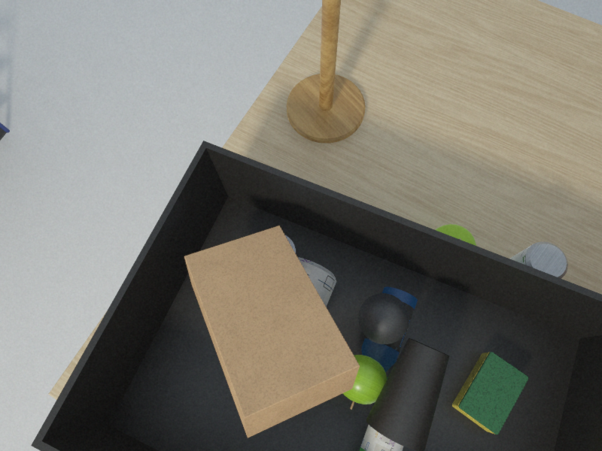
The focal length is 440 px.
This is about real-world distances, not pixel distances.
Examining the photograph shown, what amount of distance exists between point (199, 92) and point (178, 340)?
4.531 feet

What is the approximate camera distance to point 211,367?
25.85 inches

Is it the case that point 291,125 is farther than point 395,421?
Yes

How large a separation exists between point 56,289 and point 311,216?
1.291m

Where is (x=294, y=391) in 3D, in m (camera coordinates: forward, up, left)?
(0.439, -0.164, 0.006)

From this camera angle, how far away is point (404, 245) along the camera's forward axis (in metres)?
0.611

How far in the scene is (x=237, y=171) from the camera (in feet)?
2.034

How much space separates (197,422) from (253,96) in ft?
4.697

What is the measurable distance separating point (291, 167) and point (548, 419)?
538 mm

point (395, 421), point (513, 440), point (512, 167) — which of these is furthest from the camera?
point (512, 167)

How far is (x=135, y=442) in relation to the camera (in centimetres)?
61.2

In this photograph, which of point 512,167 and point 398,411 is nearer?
point 398,411

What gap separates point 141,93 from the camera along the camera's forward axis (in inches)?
72.11

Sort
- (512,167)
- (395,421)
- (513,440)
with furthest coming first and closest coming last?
(512,167) → (513,440) → (395,421)

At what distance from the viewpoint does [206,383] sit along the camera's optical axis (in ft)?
2.132

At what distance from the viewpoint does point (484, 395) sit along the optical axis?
0.604m

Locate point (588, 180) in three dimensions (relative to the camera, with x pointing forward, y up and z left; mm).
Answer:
(744, 75, -480)

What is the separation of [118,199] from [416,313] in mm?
1345

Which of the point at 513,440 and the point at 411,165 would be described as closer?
the point at 513,440

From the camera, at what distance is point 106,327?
20.32 inches

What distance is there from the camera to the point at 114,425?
63.4 centimetres

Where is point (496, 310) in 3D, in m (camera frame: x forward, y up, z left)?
(0.675, -0.130, -0.296)

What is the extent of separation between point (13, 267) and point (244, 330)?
148.6 centimetres
